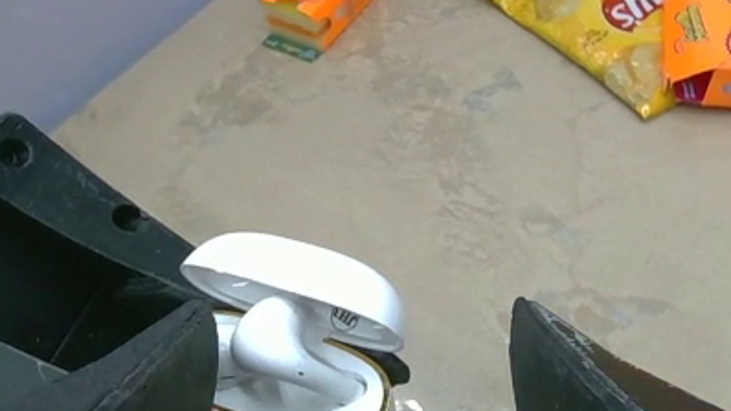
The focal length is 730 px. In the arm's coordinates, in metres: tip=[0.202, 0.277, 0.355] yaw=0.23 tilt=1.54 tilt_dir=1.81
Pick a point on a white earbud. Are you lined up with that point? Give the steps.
White earbud: at (274, 336)
Spot straight below the gripper: (362, 316)
Offset right in the picture ≈ -0.017 m
Offset up in the picture ≈ -0.004 m
Picture right, in the arm's axes = (cos(yaw), sin(yaw)) = (cos(0.23), sin(0.23)) = (0.974, 0.228)
Picture up, in the arm's axes = (-sin(yaw), cos(yaw)) = (-0.228, 0.974)
Move = offset right * picture right + offset up * picture up = -0.017 * (0.974, 0.228) + (-0.004) * (-0.228, 0.974) = (-0.016, -0.008) m
Goal = tip + move = (0.202, 0.277) + (-0.016, -0.008) = (0.186, 0.269) m
Length of the move = sqrt((-0.016)^2 + (-0.008)^2) = 0.018 m
Lined up (within 0.02 m)? 0.018 < 0.02, so yes
